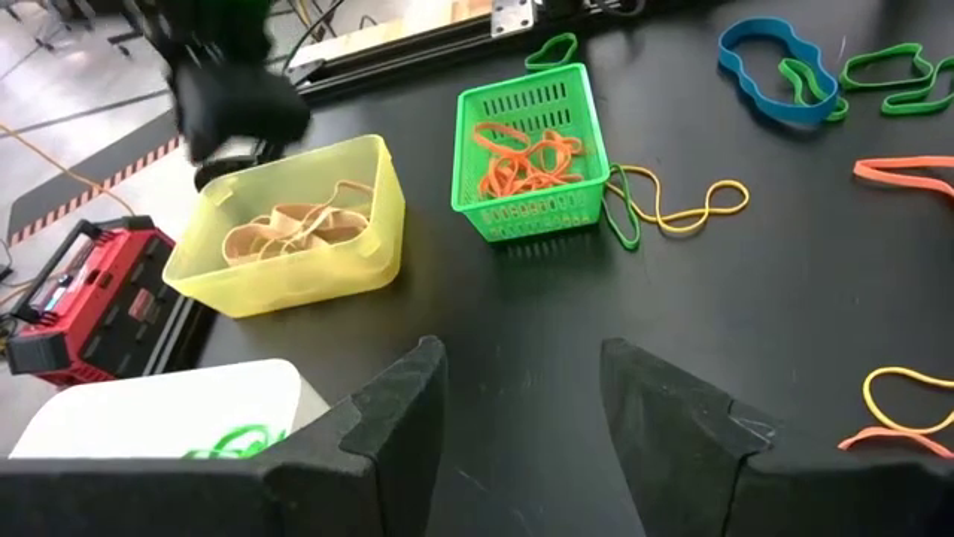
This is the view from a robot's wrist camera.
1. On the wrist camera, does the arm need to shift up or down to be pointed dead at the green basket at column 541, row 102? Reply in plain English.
Head up to aim at the green basket at column 541, row 102.
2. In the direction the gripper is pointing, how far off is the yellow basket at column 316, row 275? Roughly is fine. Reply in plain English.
26 cm from the fingertips.
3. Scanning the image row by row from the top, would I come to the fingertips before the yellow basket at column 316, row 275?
No.
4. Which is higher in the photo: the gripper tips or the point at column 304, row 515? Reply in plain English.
The gripper tips are higher in the photo.
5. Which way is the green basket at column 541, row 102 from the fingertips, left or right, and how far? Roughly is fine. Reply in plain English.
Approximately 4 cm to the right.
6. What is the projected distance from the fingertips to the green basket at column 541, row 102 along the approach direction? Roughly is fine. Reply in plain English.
37 cm.
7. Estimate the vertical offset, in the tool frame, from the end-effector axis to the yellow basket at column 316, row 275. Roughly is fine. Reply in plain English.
For the arm to point straight at the yellow basket at column 316, row 275, its up/down shift in gripper coordinates is 8 cm down.
